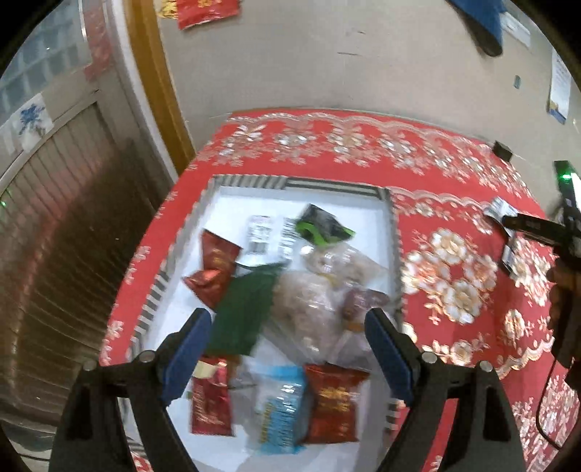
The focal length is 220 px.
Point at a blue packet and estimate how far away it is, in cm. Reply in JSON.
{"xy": [280, 407], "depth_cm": 13.2}
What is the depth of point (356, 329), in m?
0.15
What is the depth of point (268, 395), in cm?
14.0
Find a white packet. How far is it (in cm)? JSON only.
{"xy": [267, 238], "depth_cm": 22.4}
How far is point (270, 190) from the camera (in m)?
0.27
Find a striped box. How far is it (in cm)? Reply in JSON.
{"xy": [394, 232], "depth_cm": 20.8}
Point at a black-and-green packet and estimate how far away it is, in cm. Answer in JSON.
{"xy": [321, 227], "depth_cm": 21.0}
